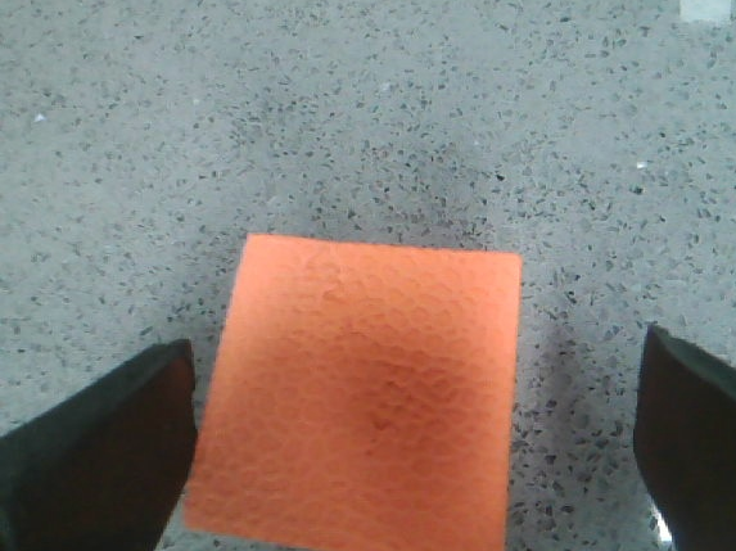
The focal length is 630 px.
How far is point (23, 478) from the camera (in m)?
0.061
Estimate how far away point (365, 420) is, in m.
0.120
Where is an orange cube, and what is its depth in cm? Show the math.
Pixel: (355, 437)
Edge pixels: (209, 392), (510, 415)
Span in pixels = sqrt((510 - 209)^2 + (415 - 392)^2) = 302 px
True span ≈ 5.9 cm
Depth = focal length * true span / span in pixels = 630 * 5.9 / 302 = 12.3 cm
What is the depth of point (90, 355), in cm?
19.9
